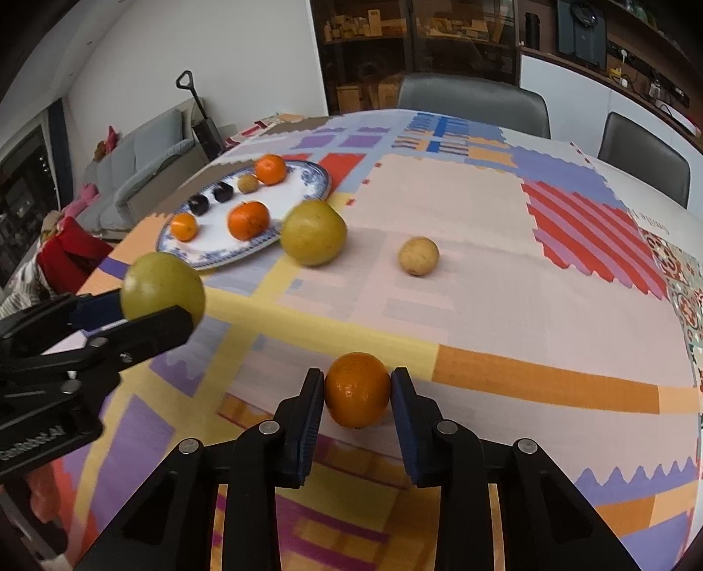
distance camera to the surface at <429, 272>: 19.6 centimeters
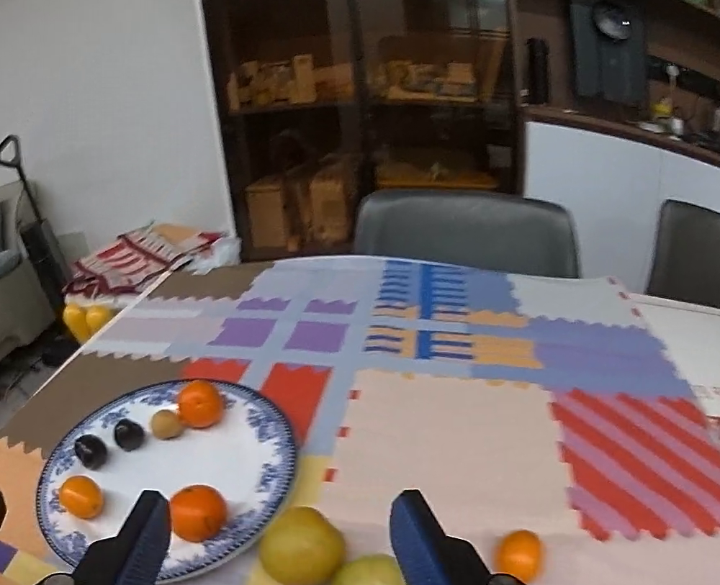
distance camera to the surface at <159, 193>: 164.9 centimeters
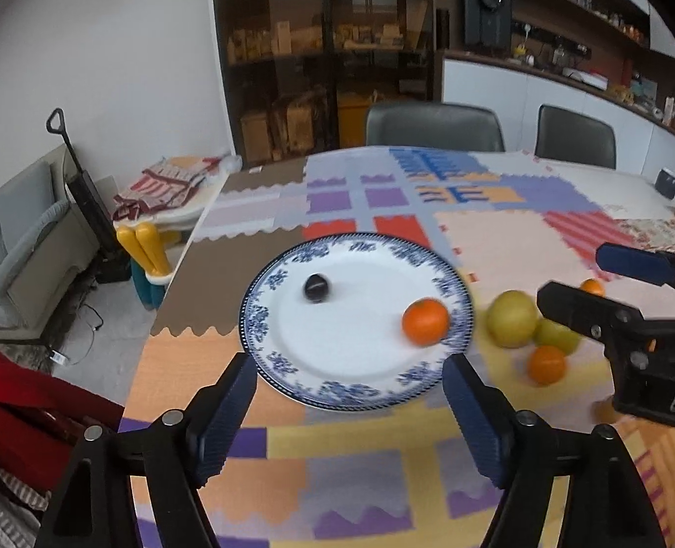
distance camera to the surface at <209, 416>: 7.5 centimeters
